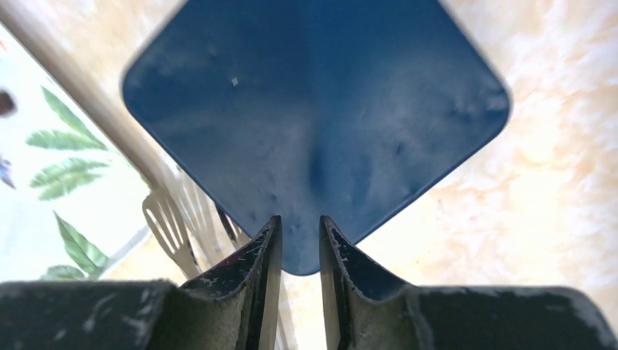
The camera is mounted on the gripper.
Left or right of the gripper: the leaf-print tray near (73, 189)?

left

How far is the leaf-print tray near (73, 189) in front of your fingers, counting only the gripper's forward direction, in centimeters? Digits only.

9.4

